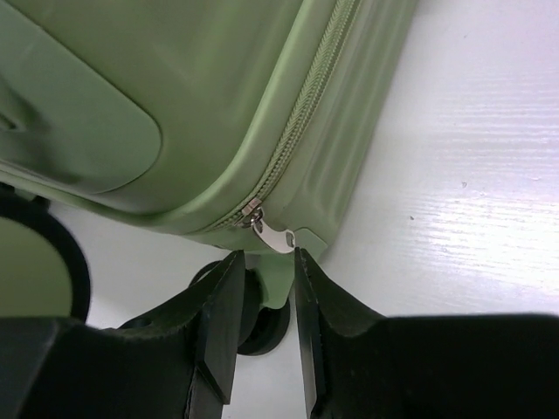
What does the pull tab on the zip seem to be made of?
It seems to be made of shiny, silvery metal.
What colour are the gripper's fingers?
Black
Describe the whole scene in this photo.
A black two-fingered gripper reaches toward the zip pull of a light green case with rounded corners and dark wheels. The case rests on a pale, shiny surface that fills the right side of the view.
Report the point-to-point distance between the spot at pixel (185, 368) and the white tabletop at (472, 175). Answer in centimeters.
They're about 20.9 centimetres apart.
